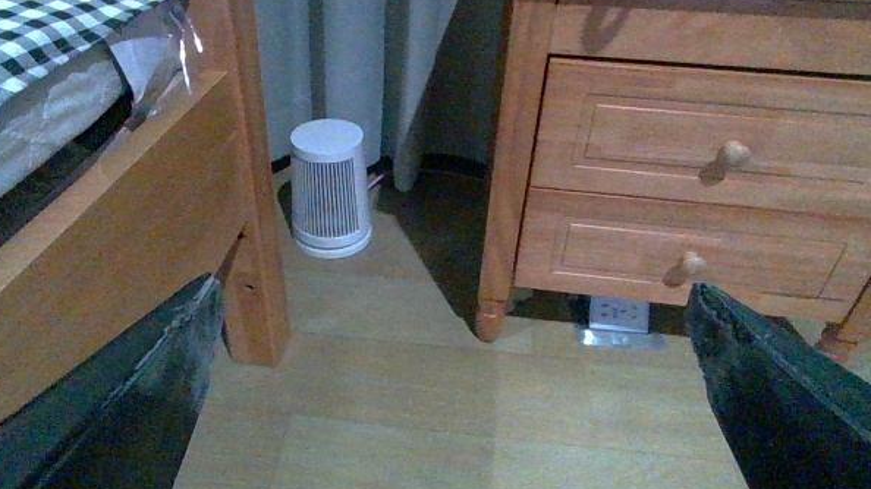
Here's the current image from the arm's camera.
(1) How far should the hand move laterally to line up with the checked cover @ (15, 15)?
Solution: The left/right displacement of the checked cover @ (15, 15) relative to the tool tip is 0.229m left.
(2) Along the tool's pointing axis, how far past the tip is the checked cover @ (15, 15)?
Solution: The fingertips would come level with the checked cover @ (15, 15) after a forward move of 0.253m.
